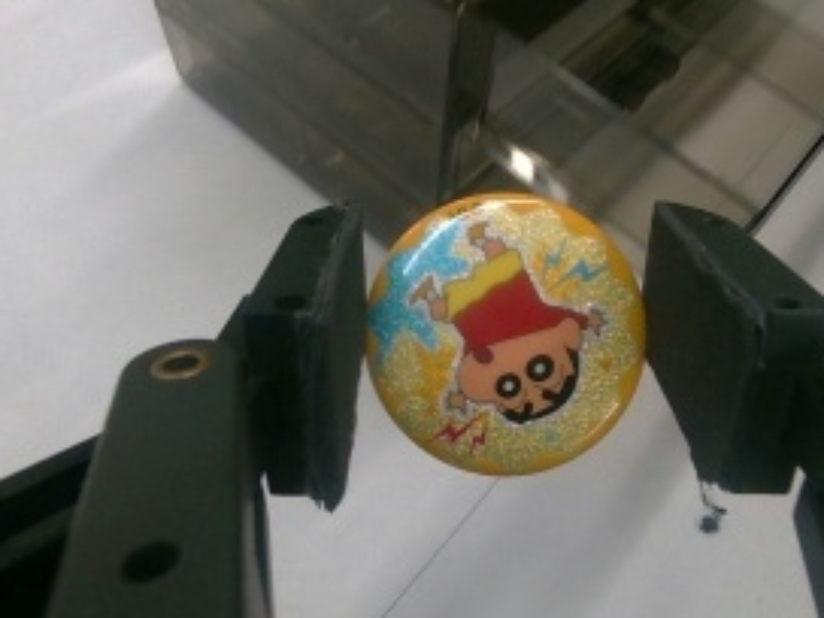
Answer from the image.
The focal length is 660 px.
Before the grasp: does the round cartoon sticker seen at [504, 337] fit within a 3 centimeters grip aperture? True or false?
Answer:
false
